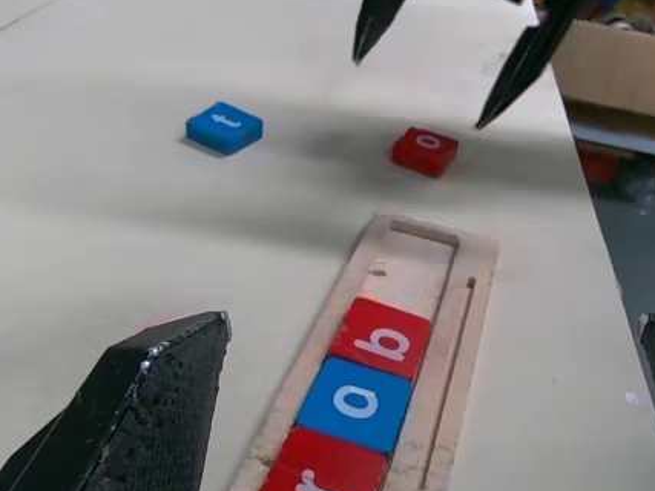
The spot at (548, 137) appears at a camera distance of 0.40m.
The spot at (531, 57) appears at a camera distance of 0.29m.
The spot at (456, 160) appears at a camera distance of 0.36m.
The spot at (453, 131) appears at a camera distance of 0.39m.
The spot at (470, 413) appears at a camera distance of 0.21m.
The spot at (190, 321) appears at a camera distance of 0.09m.
